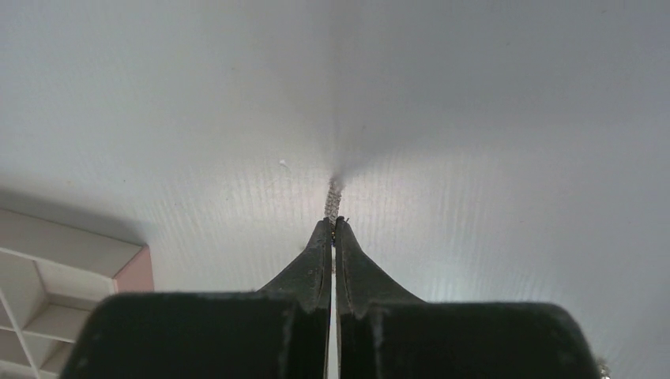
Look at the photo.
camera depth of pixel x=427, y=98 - 0.145 m.
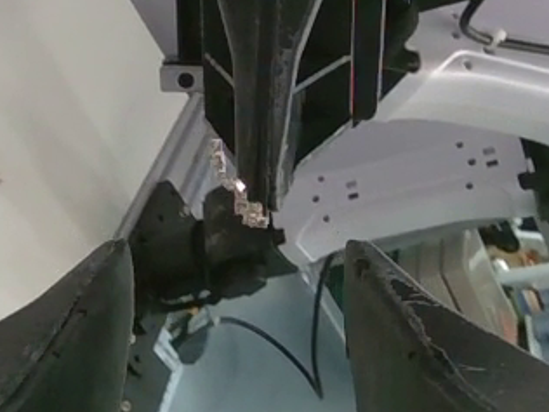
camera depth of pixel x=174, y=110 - 0.817 m.
